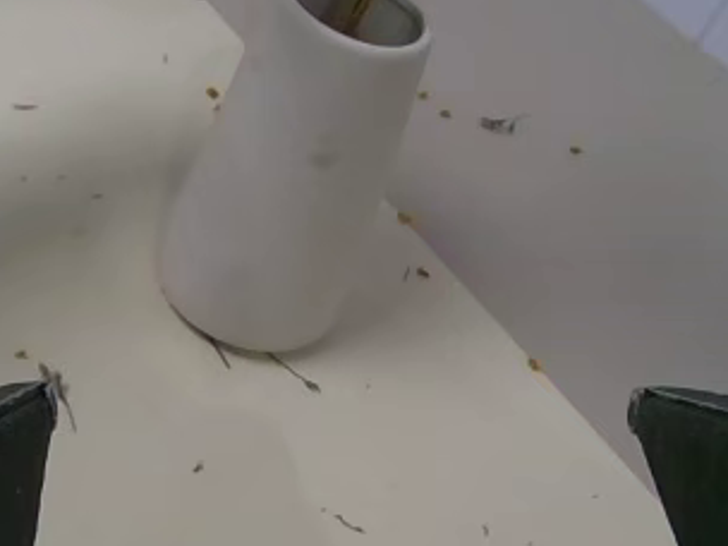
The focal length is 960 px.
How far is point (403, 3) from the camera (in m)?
0.325
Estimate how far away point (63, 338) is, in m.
0.360
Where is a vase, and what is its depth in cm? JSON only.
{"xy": [269, 223], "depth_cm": 33.9}
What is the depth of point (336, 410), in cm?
37.8
